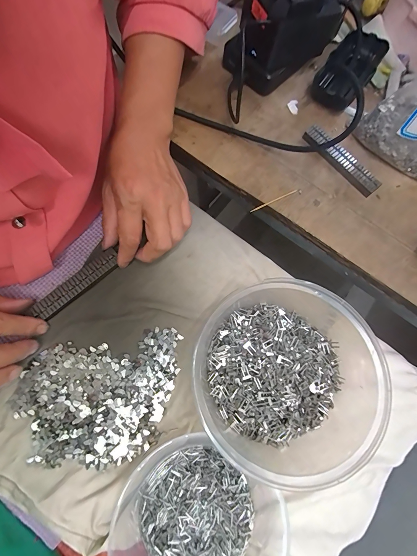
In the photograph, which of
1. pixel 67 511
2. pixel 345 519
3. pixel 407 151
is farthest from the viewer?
pixel 407 151

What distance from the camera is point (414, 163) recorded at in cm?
29.4

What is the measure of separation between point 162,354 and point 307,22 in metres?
0.364

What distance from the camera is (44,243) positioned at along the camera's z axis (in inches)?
9.91

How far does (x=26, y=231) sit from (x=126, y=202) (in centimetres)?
9.9

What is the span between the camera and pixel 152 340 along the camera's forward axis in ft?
0.862

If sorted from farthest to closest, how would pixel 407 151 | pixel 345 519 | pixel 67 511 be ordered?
pixel 407 151 > pixel 345 519 > pixel 67 511

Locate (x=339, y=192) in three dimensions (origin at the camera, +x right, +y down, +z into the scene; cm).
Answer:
(14.2, -9.3, 29.7)

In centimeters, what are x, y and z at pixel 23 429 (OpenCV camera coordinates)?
(-15.5, 12.6, 23.0)

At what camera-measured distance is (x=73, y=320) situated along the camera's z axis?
0.259 metres

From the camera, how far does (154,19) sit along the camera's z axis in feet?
0.760

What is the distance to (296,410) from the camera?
0.220m

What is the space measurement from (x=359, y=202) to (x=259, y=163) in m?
0.115

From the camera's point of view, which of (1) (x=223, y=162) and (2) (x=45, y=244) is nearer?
(2) (x=45, y=244)

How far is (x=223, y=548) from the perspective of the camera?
20.9cm

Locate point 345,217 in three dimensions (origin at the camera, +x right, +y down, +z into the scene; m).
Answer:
(0.144, -0.064, 0.290)

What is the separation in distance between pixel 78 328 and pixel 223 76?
0.327 m

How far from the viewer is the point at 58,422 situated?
234 millimetres

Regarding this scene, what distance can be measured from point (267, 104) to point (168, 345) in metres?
0.294

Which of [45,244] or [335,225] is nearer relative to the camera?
[45,244]

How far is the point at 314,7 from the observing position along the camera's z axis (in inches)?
10.50

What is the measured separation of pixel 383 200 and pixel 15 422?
0.411 m

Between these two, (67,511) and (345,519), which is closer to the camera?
(67,511)
